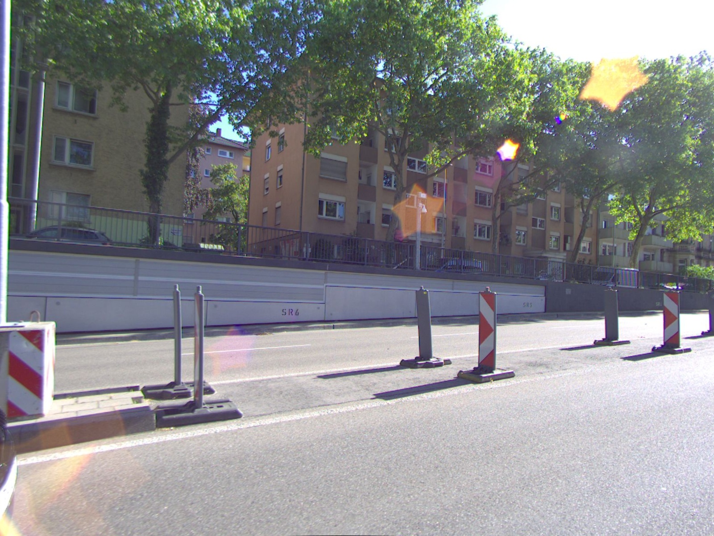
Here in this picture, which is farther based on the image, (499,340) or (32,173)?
(32,173)

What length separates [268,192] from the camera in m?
35.6

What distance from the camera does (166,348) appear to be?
9.11 m

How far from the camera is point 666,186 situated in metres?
30.1

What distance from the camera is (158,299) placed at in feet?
40.4

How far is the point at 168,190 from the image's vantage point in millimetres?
25256

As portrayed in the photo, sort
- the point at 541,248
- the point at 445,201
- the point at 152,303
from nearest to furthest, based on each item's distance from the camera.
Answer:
1. the point at 152,303
2. the point at 445,201
3. the point at 541,248

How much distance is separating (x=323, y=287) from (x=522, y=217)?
31.5 m

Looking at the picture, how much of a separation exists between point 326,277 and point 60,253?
7.78 m

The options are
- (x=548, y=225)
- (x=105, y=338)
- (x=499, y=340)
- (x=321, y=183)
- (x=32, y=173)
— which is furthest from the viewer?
(x=548, y=225)

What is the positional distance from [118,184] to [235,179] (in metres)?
27.9

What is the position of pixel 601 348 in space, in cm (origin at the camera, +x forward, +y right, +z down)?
(892, 489, 154)

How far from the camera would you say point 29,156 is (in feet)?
71.0

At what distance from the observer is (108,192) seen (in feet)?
77.6

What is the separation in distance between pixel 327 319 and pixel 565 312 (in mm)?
12738

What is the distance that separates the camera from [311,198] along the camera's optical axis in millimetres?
30106

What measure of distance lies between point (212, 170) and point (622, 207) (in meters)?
44.8

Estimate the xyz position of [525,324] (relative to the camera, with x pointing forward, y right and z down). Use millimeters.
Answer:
(14783, 5621, 1806)

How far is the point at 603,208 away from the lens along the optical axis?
47.7 metres

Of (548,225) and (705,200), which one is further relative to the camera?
(548,225)

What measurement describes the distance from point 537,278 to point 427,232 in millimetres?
12488

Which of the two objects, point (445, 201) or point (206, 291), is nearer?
point (206, 291)

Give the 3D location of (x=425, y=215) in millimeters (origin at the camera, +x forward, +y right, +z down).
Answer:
(35306, 5401, -4034)
